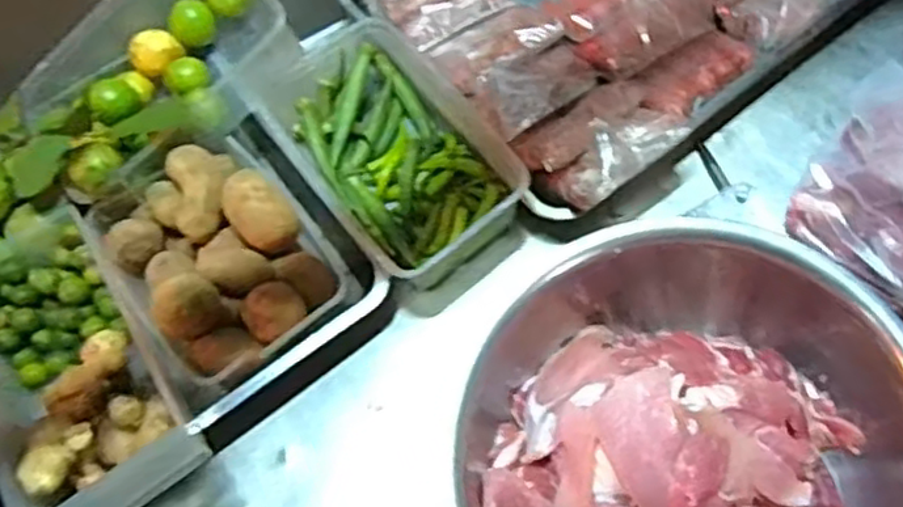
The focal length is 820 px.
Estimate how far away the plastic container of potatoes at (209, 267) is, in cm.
74.2
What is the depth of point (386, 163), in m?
0.770
